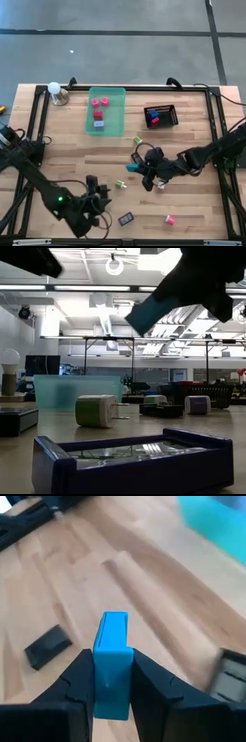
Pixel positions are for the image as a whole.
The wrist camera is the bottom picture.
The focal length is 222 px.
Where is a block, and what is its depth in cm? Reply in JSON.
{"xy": [113, 635], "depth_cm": 10.2}
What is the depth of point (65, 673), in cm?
7.8
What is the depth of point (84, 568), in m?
0.376
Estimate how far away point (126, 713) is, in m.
0.092
